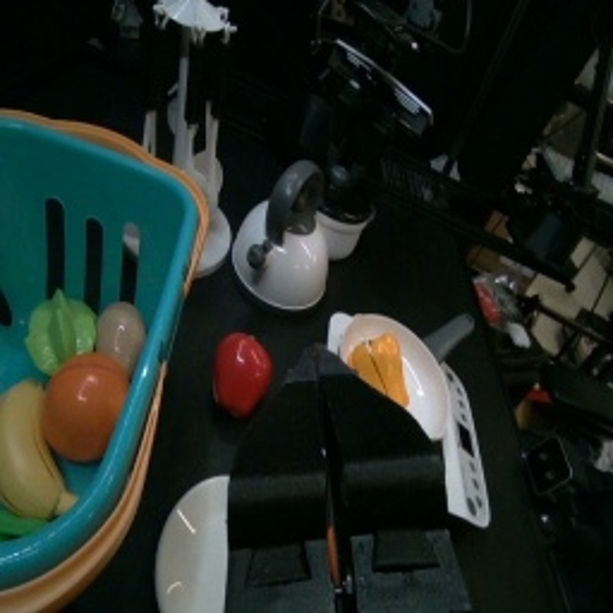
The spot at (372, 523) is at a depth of 6.8 cm.
